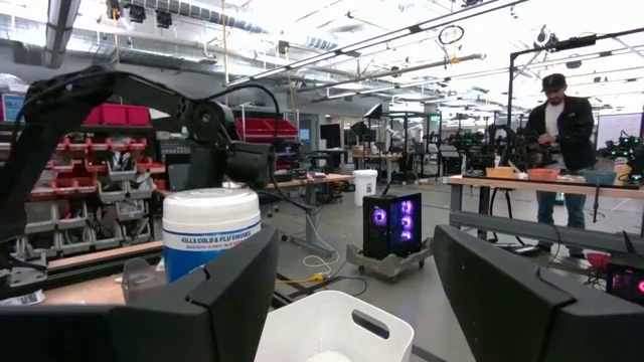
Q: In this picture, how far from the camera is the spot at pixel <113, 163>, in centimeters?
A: 209.8 cm.
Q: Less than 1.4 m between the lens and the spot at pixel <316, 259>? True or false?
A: False.
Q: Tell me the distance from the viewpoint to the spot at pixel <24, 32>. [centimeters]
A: 359.9 cm.
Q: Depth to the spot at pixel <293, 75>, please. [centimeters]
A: 513.3 cm.
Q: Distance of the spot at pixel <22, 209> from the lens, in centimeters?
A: 57.4 cm.
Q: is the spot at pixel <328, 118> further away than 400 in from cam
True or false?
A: False.
